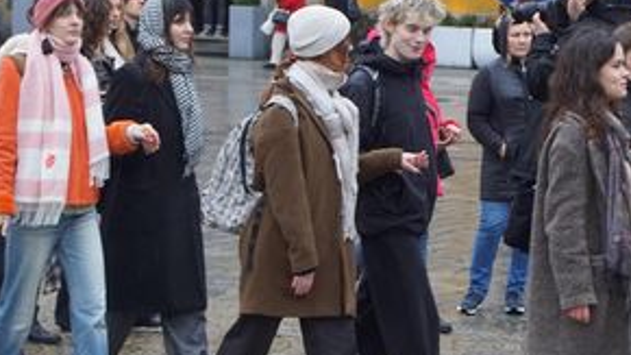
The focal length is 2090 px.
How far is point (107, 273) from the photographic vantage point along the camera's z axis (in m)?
8.20

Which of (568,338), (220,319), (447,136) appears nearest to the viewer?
(568,338)

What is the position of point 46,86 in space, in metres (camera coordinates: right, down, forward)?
(-1.01, -0.34, 7.90)

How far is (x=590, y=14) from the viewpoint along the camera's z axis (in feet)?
27.5

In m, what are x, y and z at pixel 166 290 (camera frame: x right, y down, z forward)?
(-0.57, 0.44, 8.06)

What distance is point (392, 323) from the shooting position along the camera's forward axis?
7.82 meters

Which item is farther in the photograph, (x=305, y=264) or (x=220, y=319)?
(x=220, y=319)

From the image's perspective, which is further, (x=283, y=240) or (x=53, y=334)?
(x=53, y=334)

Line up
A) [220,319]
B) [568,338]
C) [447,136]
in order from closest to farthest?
1. [568,338]
2. [447,136]
3. [220,319]

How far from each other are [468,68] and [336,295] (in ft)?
73.7

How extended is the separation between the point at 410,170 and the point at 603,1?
1.19 metres

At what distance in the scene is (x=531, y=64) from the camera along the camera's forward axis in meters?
9.20

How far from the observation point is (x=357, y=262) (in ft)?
27.0

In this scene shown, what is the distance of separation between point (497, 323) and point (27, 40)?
12.2 feet

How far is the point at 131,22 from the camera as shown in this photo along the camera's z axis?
10.6 m

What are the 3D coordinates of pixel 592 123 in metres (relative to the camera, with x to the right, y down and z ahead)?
(0.94, -0.19, 7.08)

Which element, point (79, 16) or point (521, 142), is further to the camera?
point (521, 142)

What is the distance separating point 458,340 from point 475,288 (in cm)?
88

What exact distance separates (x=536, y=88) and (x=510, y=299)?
2232 mm

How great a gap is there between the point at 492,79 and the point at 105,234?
3.21m

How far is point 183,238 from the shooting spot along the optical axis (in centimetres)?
813

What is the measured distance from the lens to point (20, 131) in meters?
7.88

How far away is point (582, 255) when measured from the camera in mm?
6971
